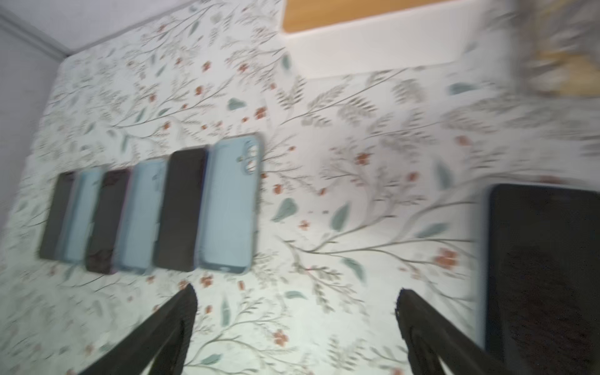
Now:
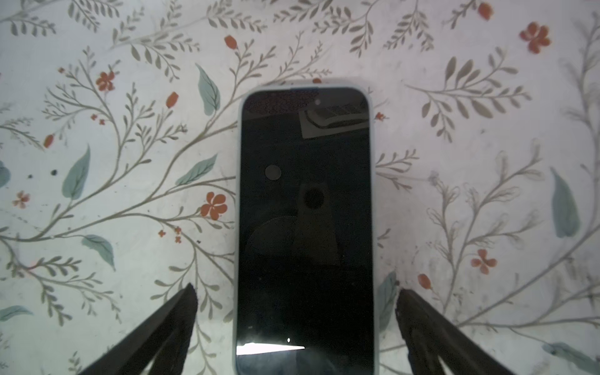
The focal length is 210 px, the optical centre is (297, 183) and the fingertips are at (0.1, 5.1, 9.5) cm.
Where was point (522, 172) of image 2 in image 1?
out of view
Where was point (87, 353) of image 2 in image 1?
[343, 338]
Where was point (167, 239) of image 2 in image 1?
[407, 275]
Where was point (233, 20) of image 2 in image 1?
[465, 125]
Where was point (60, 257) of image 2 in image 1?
[327, 267]
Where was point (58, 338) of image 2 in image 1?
[323, 321]
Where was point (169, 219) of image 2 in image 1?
[409, 260]
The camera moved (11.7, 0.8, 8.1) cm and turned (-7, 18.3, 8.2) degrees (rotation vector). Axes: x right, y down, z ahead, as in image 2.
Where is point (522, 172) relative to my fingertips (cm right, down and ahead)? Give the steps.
Match in image 1: out of view, so can't triangulate
Estimated depth: about 11.8 cm
Right of the camera = (x - centre x) * depth / focal length = (522 - 297) * 11.8 / 210 = 12.6 cm
Down from the camera = (y - centre y) * depth / focal length = (172 - 183) * 11.8 / 210 = -0.6 cm
From the fingertips = (right, down, depth) - fingertips = (12.6, -0.6, 11.8) - (0.1, 5.1, 9.5) = (12.5, -5.7, 2.3) cm
Between the fingers? no
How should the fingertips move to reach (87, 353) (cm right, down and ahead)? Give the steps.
Match in image 1: (343, 338)
Lens distortion: small
Without the rotation = (343, 338) rotated by (7, -18.3, -8.2) degrees = (292, 295)
Shift in x = 292 - 87 = 205 px
Pixels from centre = 292 - 297 = -5 px
Depth = (focal length * move right - pixels from centre * move ahead) / shift = (210 * 11.7 - (-5) * 8.1) / 205 = (2457 - (-40.5)) / 205 = 2497.5 / 205 = 12.2 cm
Right of the camera: about -12.2 cm
Down from the camera: about 9.3 cm
From the fingertips = (right, down, depth) - fingertips = (-12.2, 9.3, 12.2) - (0.1, 5.1, 9.5) = (-12.3, 4.2, 2.7) cm
Between the fingers? no
